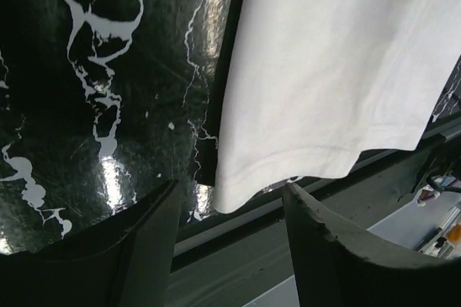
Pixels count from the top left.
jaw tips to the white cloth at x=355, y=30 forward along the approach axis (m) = 0.085
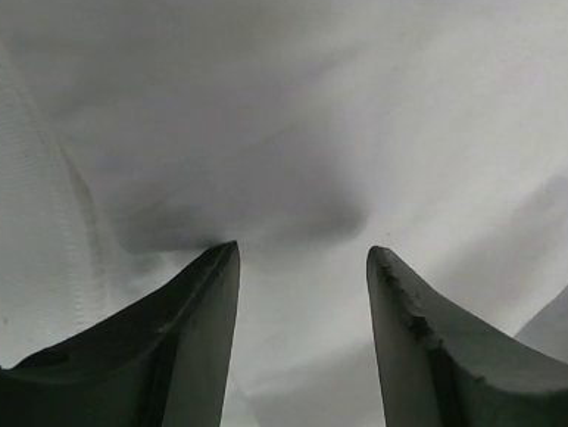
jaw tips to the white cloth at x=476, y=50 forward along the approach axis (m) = 0.037
